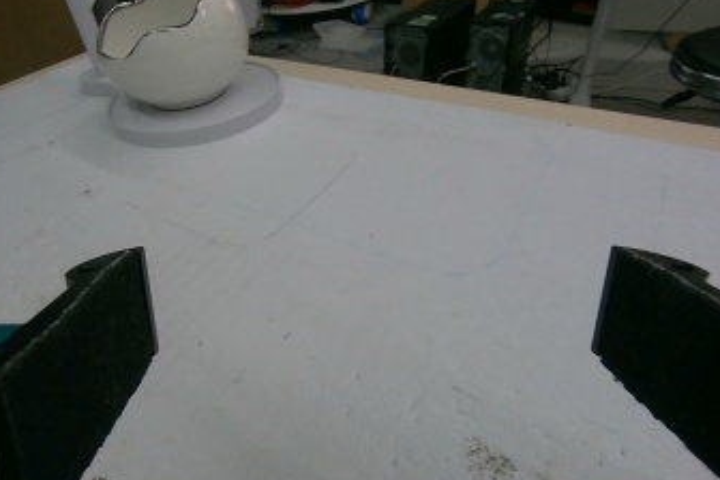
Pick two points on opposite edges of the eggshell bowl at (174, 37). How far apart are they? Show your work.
Physical size ≈ 13.7 cm
Edges: (99, 49), (247, 49)
Size in pixels = 247 - 99 = 148 px
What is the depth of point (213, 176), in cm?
35.7
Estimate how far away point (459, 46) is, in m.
1.682
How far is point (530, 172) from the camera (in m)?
0.319
